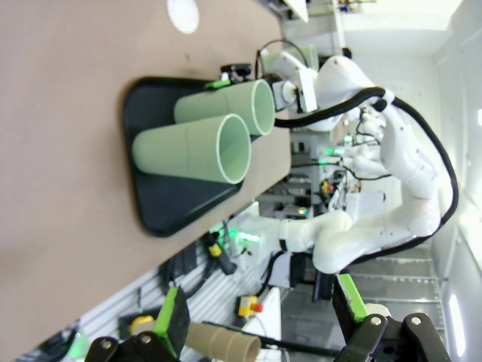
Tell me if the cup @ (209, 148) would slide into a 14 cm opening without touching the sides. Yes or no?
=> Yes.
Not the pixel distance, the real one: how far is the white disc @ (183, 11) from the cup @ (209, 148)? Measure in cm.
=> Roughly 34.0 cm.
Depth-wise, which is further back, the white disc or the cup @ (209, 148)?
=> The white disc.
